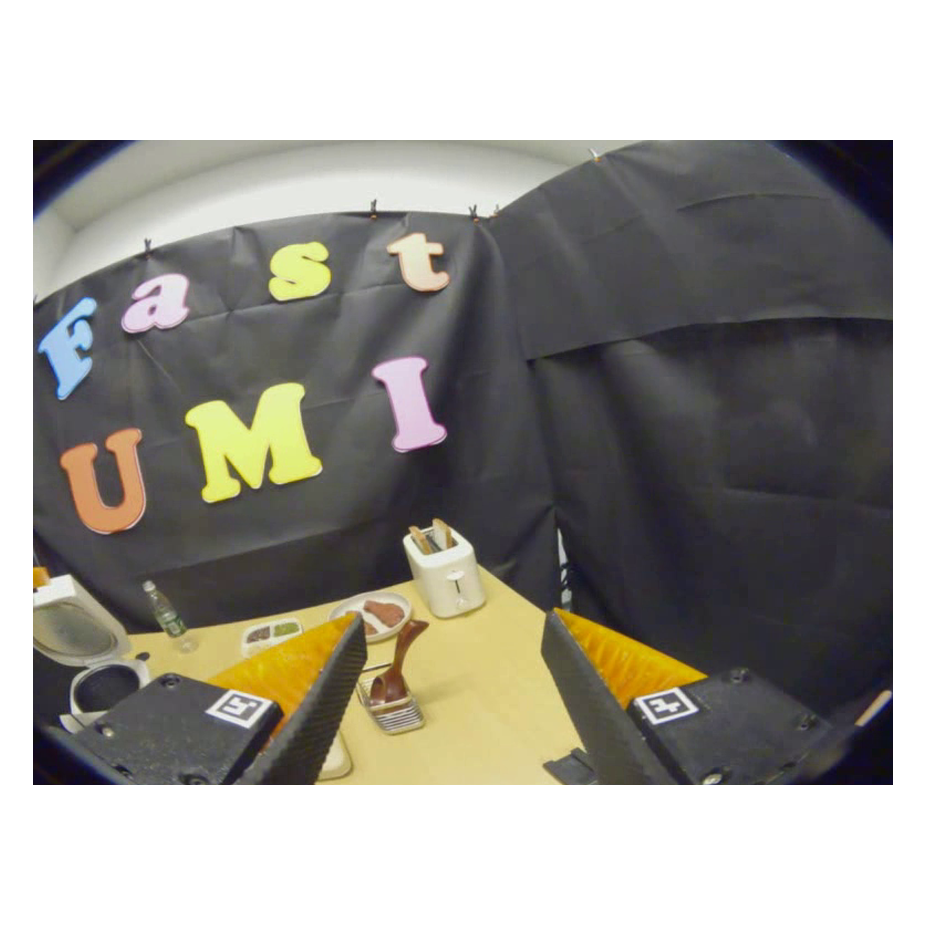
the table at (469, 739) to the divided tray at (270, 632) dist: 57.8 centimetres
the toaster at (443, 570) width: 13.8 centimetres
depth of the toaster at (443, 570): 69.4 centimetres
